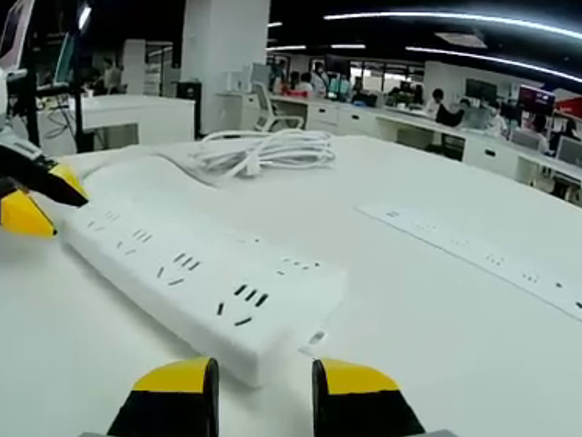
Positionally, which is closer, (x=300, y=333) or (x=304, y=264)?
(x=300, y=333)

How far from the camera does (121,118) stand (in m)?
1.797

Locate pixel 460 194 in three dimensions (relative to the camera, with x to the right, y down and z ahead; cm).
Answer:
(27.6, -3.9, 48.2)

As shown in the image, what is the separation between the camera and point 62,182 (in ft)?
0.791

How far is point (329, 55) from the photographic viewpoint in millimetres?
5524

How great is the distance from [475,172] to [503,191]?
14.7cm

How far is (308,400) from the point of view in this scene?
0.131 meters

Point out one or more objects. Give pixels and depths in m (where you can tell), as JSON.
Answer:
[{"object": "coiled white charger cable", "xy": [266, 154]}, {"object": "flat socket bar", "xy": [491, 262], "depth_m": 0.271}, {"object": "power strip", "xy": [204, 282], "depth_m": 0.161}]

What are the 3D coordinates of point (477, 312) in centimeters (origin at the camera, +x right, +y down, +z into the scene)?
(13.4, 6.6, 20.0)

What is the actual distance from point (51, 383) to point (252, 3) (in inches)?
233.12

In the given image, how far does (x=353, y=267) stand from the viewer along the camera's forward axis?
24.6 centimetres

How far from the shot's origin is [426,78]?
5248 mm

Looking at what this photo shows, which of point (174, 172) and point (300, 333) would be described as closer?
point (300, 333)

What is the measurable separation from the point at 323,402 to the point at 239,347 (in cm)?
5.8

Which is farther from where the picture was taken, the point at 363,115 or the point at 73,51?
the point at 363,115

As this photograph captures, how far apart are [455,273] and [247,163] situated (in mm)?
295

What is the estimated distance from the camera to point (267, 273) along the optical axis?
168 millimetres

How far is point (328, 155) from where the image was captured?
1.835ft
